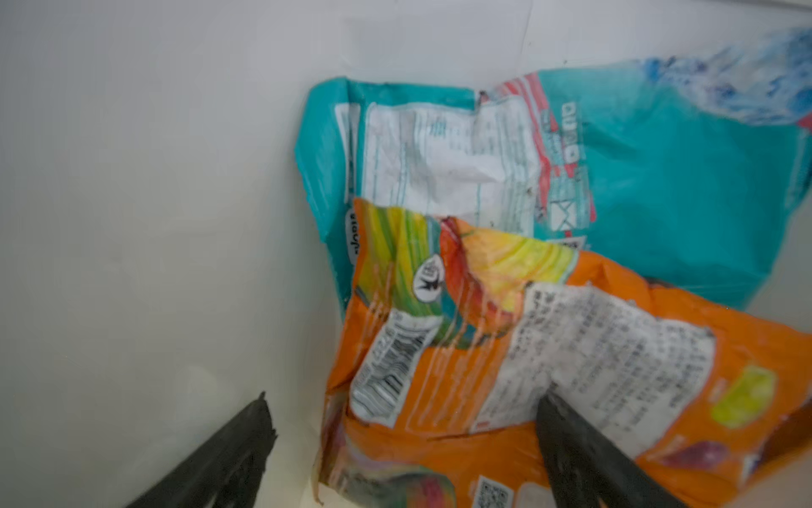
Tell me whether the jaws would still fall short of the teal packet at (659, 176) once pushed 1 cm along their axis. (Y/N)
Y.
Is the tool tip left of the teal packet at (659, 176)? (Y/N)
Y.
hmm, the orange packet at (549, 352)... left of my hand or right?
Right.
